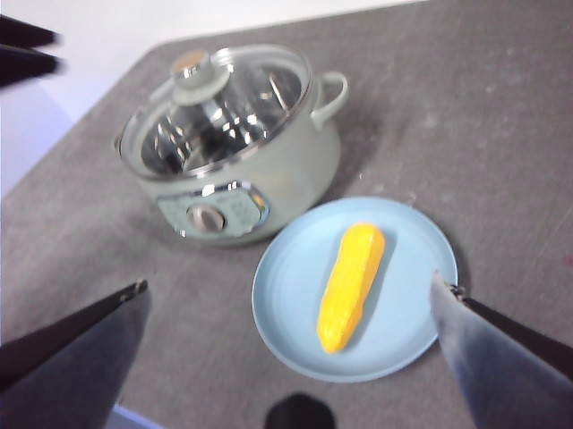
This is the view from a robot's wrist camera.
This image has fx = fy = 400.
The physical width of the corn comes out to 4 centimetres.
Taking depth into account, the plate at (403, 251) and the corn at (351, 286) are 8 centimetres apart.
From one end to the other, the corn is roughly 13 centimetres.
The range from the camera to the plate is 41 centimetres.
